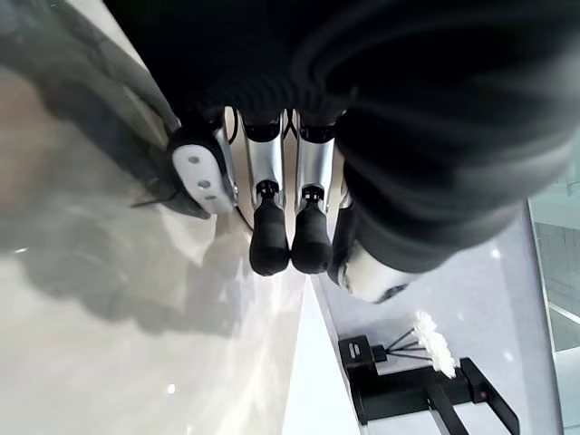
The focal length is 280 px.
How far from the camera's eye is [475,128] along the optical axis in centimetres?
5.4

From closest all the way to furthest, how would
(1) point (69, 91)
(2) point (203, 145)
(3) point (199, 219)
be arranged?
(1) point (69, 91), (2) point (203, 145), (3) point (199, 219)

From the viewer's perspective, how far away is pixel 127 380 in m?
0.093

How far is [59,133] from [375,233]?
8.6 cm

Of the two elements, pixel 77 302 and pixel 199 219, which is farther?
pixel 199 219

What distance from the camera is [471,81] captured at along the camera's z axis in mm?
48

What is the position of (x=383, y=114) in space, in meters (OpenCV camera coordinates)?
(0.020, -0.027, 0.063)

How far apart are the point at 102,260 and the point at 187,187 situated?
40 mm

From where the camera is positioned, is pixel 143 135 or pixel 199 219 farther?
pixel 199 219

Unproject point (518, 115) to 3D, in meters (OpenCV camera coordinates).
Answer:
(0.039, -0.021, 0.050)

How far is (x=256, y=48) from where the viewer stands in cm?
6.0

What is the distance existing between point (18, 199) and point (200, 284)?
78 millimetres

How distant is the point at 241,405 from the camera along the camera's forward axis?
0.509 ft

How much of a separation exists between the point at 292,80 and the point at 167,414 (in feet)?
0.388

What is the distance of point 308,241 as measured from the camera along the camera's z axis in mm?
130

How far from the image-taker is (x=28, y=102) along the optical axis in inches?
2.38

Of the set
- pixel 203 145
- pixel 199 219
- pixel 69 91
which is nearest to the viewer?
pixel 69 91

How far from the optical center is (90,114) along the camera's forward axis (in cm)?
7.6

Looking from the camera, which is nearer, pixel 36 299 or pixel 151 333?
pixel 36 299

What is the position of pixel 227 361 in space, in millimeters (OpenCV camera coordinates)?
(-36, 67, 151)

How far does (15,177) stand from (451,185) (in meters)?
0.112

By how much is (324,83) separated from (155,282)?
0.096m

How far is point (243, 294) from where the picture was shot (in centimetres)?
18.1
